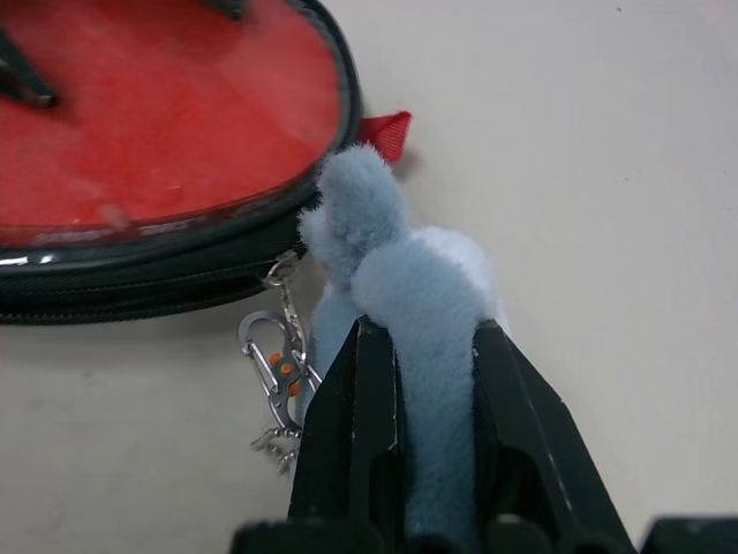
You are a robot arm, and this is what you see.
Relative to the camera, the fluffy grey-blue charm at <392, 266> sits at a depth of 0.08 m.
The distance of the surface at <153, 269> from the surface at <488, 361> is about 0.09 m.
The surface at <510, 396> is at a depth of 0.06 m.
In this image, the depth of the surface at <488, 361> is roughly 0.07 m.
